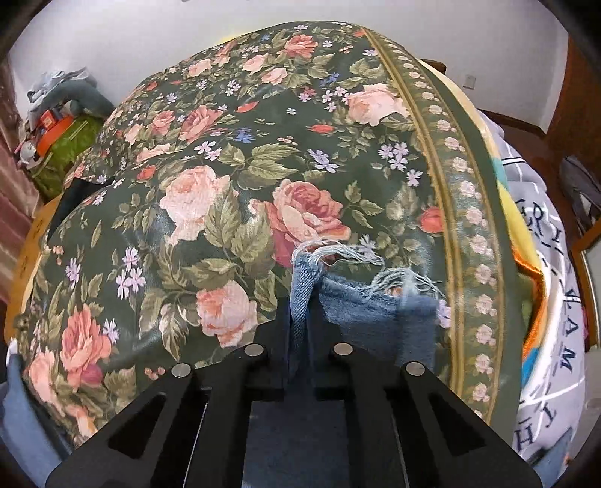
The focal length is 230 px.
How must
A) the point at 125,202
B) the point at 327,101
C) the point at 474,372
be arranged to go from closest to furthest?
the point at 474,372 → the point at 125,202 → the point at 327,101

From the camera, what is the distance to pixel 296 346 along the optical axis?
101mm

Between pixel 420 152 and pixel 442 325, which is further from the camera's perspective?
pixel 420 152

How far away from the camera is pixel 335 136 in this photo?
0.591 feet

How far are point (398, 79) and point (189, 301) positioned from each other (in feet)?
0.830

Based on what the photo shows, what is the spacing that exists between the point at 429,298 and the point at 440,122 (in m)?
0.134

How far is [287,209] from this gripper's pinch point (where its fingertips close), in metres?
0.059

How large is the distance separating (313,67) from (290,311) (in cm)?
27.0

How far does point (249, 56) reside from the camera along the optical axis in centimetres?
26.0

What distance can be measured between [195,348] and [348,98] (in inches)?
9.31

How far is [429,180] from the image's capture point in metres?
0.134

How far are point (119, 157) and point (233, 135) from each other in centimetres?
32.0

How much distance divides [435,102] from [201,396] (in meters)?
0.244

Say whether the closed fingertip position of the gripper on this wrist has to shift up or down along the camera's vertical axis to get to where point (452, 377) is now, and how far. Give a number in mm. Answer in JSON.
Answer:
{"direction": "down", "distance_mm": 37}

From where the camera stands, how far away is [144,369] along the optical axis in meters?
0.100

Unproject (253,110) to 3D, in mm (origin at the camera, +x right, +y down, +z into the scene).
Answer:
(-42, -145, 208)

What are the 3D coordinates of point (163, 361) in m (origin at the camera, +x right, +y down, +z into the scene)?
(-0.073, 0.062, 0.104)

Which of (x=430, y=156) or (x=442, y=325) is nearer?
(x=442, y=325)

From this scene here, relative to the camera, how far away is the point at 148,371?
100 mm

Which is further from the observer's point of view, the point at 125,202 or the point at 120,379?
the point at 125,202

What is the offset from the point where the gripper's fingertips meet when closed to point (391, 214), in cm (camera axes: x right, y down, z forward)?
(6.5, -6.0, 1.6)

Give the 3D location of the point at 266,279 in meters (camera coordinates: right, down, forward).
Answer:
(-0.015, 0.016, 0.121)

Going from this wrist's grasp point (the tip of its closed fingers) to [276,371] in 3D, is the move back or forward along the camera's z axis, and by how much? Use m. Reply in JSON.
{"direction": "back", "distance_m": 0.059}

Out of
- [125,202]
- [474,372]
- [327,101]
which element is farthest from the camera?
[327,101]

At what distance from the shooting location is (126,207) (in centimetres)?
12.3

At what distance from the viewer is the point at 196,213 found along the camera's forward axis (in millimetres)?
124

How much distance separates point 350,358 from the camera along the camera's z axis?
2.80 inches
